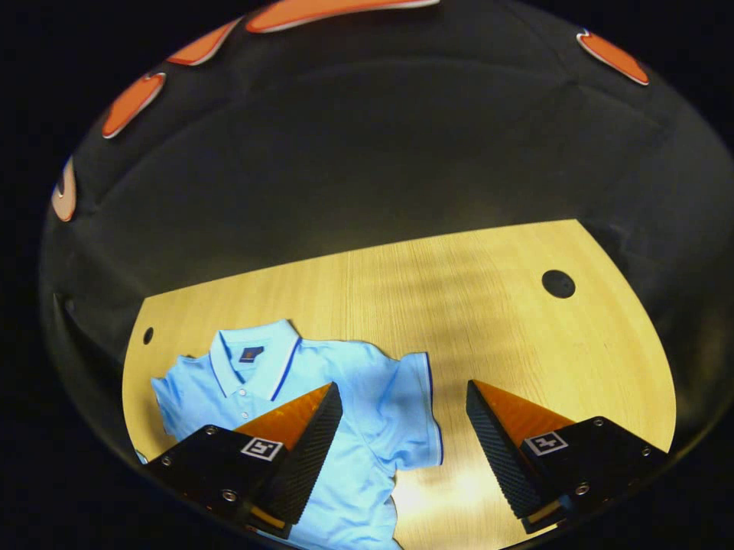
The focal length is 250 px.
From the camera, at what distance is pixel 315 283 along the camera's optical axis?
0.390m

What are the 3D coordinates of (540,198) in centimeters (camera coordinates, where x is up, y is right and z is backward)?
(14.4, 27.4, -30.4)

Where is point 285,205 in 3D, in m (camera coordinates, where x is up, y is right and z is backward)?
(0.113, -0.119, -0.325)

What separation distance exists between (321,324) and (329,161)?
24.3 cm

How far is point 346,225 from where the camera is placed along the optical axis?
14.75 inches

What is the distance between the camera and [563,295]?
0.841 feet

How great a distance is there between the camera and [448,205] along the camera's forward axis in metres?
0.343

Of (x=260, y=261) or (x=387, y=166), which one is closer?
(x=387, y=166)

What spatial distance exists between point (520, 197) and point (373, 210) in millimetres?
233

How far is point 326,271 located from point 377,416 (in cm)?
26.7

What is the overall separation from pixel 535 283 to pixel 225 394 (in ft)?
1.558

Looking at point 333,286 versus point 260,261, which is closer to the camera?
point 333,286

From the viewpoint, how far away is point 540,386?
188mm

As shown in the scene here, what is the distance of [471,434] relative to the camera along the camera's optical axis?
0.177 metres

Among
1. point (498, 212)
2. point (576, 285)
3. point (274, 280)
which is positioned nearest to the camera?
point (576, 285)

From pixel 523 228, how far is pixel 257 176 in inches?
17.26

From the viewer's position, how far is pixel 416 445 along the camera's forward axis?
0.184 m

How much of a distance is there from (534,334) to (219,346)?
0.452 m

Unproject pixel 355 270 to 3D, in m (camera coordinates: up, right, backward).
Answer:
(0.009, -0.019, -0.391)

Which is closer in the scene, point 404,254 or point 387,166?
point 387,166

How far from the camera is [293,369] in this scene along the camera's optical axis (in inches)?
10.92

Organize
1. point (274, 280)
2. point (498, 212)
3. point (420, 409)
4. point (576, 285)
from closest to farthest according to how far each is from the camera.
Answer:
point (420, 409) → point (576, 285) → point (498, 212) → point (274, 280)

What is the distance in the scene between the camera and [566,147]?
0.663ft
